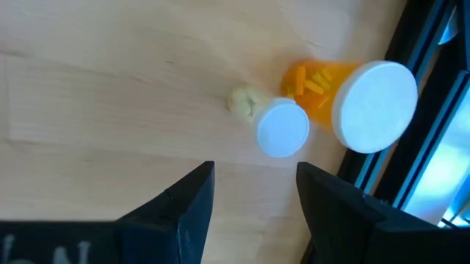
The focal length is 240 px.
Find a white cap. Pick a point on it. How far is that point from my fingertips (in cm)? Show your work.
Where the fingertips would meet: at (256, 171), depth ≈ 10.9 cm
White cap: at (283, 127), depth ≈ 11.4 cm
Forward = object depth − fingertip depth = 11.4 − 10.9 = 0.5 cm
Right of the fingertips ≈ 1.3 cm
Down from the fingertips ≈ -2.0 cm
Total distance = √(forward² + right² + down²) = √(0.5² + 1.3² + (-2.0)²) = 2.4 cm
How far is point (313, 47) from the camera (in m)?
0.16
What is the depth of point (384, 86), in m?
0.11
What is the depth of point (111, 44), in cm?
12.5
